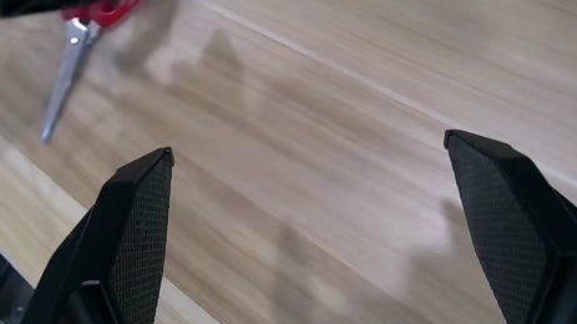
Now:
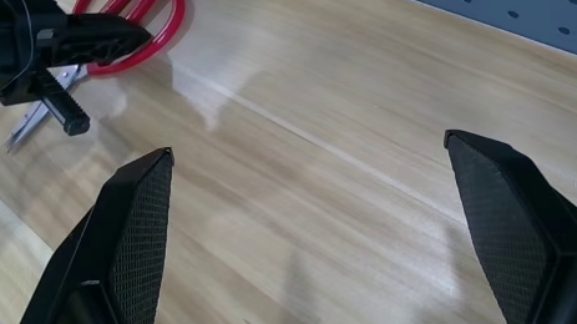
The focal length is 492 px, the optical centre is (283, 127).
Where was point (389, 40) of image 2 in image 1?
out of view
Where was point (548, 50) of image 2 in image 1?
out of view
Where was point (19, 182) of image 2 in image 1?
[8, 109]
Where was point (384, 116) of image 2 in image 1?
[381, 26]
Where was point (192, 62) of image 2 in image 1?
out of view
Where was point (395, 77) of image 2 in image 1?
out of view
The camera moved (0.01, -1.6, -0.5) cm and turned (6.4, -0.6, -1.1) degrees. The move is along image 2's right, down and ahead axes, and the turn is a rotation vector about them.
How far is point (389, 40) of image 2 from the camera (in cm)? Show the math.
In image 1: out of view, so can't triangulate
Estimated depth ~ 26.3 cm
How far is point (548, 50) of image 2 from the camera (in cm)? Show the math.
In image 1: out of view, so can't triangulate
Estimated depth ~ 23.1 cm
